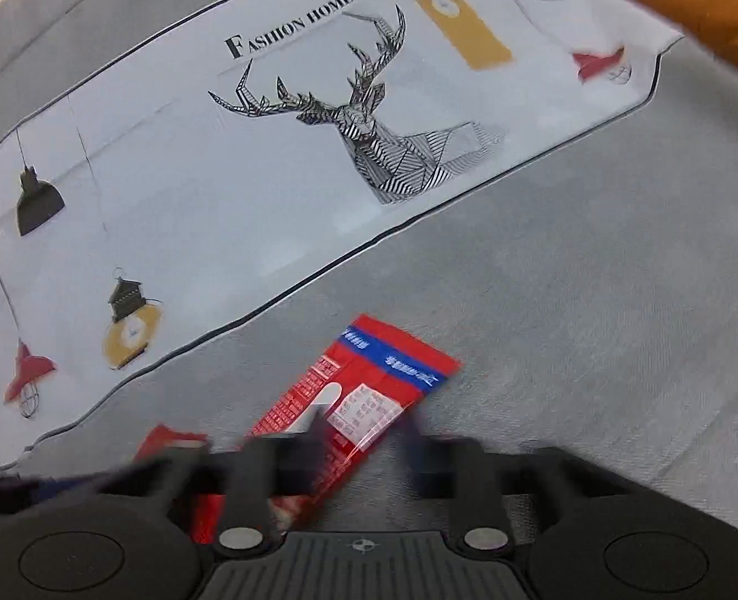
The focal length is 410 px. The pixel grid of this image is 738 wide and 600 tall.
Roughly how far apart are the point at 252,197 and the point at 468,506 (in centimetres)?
29.0

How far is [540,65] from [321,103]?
217 mm

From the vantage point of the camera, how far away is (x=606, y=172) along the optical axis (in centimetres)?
23.3

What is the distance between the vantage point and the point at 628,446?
12.3 centimetres

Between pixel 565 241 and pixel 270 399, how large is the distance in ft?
0.58

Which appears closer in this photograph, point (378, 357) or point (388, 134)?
point (378, 357)

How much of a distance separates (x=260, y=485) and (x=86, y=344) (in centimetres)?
30.3

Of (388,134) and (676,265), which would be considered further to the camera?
(388,134)

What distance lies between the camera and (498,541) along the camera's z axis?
0.05 metres

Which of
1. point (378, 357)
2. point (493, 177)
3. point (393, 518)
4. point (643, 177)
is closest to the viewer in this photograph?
point (393, 518)

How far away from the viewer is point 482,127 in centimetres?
31.5

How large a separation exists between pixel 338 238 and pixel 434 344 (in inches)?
4.87

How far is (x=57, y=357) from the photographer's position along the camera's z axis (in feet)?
0.93

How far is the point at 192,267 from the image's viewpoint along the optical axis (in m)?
0.30

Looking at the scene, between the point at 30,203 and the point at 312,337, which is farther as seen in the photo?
the point at 30,203

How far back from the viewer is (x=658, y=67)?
265 mm

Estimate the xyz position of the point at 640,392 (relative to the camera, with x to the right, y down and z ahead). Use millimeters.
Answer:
(107, 35, 136)

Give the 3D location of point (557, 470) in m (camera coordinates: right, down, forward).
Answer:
(0.039, 0.035, 0.075)

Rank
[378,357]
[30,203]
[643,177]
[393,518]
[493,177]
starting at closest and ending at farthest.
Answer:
1. [393,518]
2. [378,357]
3. [643,177]
4. [493,177]
5. [30,203]

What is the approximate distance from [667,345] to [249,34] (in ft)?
1.34

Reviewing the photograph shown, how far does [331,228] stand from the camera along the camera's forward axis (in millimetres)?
292

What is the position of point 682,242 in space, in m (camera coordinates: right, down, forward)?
(0.165, -0.032, 0.173)

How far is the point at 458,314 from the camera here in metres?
0.20
